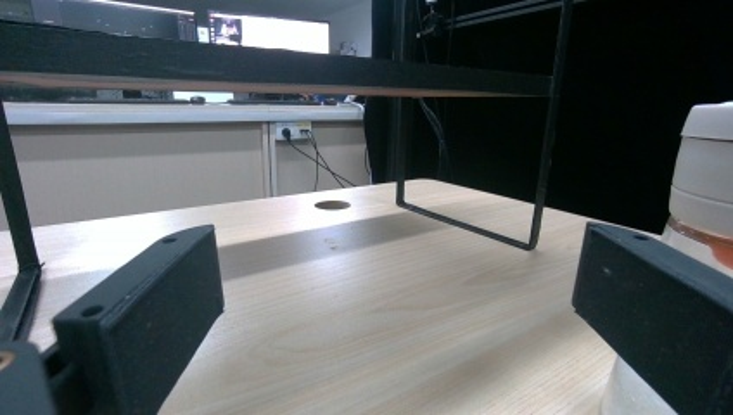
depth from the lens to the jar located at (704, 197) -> 147 mm
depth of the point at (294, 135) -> 1746 mm
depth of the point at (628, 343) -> 82 mm
